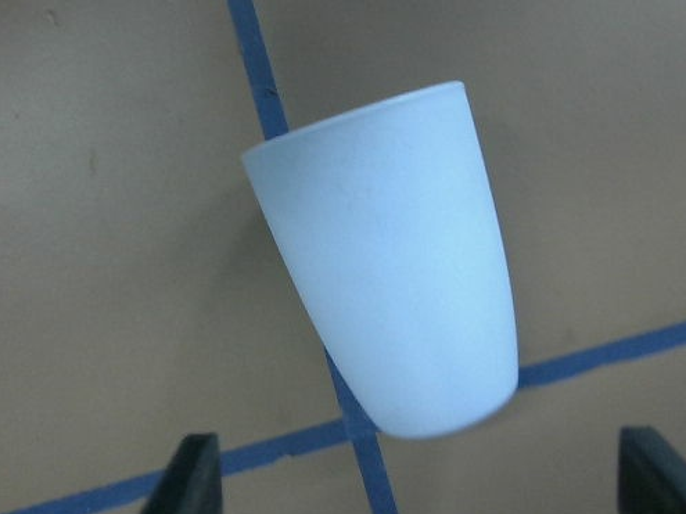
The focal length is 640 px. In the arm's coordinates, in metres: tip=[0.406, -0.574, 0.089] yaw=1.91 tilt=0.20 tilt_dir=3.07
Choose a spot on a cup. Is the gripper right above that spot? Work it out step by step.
Cup: at (374, 200)
Spot straight below the gripper: (392, 400)
Offset right in the picture ≈ -0.006 m
Offset up in the picture ≈ 0.064 m
Picture right, in the arm's axes = (cos(yaw), sin(yaw)) = (cos(1.91), sin(1.91)) = (-0.333, 0.943)
Picture up, in the arm's axes = (-sin(yaw), cos(yaw)) = (-0.943, -0.333)
Move = offset right × picture right + offset up × picture up = -0.006 × (-0.333, 0.943) + 0.064 × (-0.943, -0.333) = (-0.058, -0.027) m
New position = tip + move = (0.406, -0.574) + (-0.058, -0.027) = (0.348, -0.601) m
Length of the move = √((-0.058)² + (-0.027)²) = 0.064 m
Lined up (within 0.02 m)? 0.064 ≥ 0.02, so no
